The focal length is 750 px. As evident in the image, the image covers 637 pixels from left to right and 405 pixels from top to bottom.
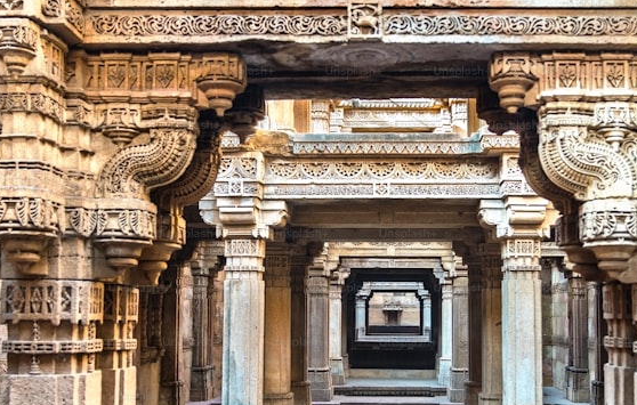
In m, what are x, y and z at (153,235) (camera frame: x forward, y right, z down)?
(4.30, -0.92, 0.19)

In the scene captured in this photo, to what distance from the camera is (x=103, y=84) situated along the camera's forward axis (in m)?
4.37

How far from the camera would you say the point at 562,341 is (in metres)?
19.1

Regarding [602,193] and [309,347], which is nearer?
[602,193]

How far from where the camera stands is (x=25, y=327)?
4.09 metres

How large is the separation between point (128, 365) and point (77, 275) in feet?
3.09

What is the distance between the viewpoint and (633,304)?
412 centimetres

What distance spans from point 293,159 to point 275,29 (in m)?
5.73

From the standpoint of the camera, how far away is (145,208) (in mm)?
4245

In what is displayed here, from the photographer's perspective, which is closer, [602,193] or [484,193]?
[602,193]

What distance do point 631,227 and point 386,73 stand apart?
77.8 inches

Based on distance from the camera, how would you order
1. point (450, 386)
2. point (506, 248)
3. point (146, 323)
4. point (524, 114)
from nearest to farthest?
point (524, 114) → point (506, 248) → point (146, 323) → point (450, 386)

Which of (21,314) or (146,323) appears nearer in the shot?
(21,314)

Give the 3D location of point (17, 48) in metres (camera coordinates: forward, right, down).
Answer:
(3.93, -1.49, -0.76)

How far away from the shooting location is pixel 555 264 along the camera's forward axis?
16421 millimetres

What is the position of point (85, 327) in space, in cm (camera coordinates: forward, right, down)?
(418, -127, 69)

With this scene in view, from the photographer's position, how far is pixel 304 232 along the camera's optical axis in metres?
13.1

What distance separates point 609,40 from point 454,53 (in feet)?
2.80

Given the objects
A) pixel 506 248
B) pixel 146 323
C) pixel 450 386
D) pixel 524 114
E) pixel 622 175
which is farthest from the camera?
pixel 450 386

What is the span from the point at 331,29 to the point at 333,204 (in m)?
6.86

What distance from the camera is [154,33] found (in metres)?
4.32

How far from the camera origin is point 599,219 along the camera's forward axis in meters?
3.94

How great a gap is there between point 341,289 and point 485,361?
935cm
